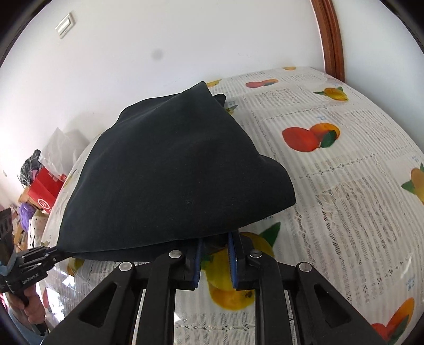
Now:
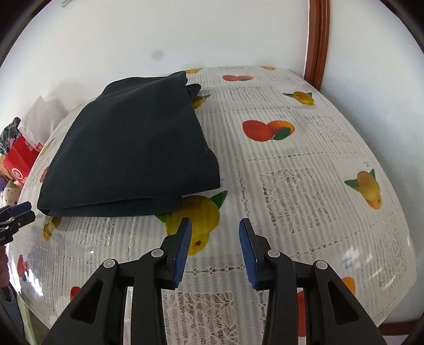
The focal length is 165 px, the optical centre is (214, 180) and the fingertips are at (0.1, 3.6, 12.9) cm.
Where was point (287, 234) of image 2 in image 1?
[354, 267]
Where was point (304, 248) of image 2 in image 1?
[371, 279]
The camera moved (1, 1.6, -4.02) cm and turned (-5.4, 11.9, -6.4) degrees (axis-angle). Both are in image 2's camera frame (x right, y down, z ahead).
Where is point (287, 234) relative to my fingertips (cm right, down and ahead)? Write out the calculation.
Same point in image 1: (354, 267)
Lens distortion: too large to triangulate
Estimated depth ≈ 14.5 cm
Right of the camera ≈ 7.2 cm
Down from the camera ≈ 5.3 cm
Offset = (right, down, depth) − fingertips = (7.2, 5.3, 14.5) − (0.1, 3.6, 12.9) = (7.1, 1.7, 1.6) cm
Would the fingertips close on that exact spot? no
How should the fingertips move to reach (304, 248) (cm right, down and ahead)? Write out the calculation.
Same point in image 1: (371, 279)
Lens distortion: too large to triangulate
Estimated depth ≈ 13.5 cm
Right of the camera ≈ 8.8 cm
Down from the camera ≈ 6.6 cm
Offset = (right, down, depth) − fingertips = (8.8, 6.6, 13.5) − (0.1, 3.6, 12.9) = (8.7, 3.0, 0.6) cm
Would the fingertips close on that exact spot? no
